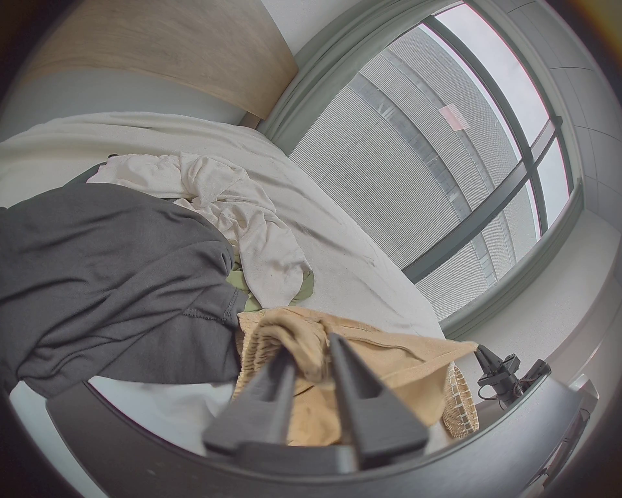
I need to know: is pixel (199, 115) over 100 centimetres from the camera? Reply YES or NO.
NO

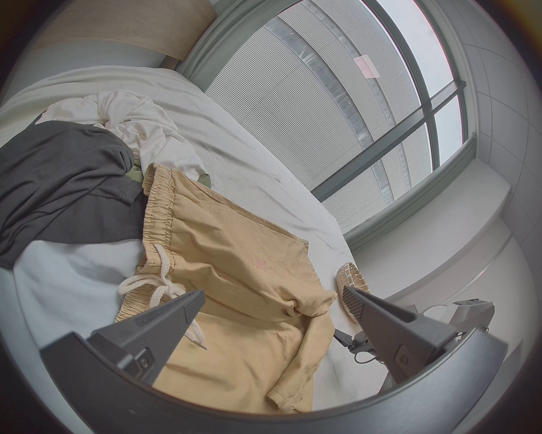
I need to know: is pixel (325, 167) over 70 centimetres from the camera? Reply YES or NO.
YES

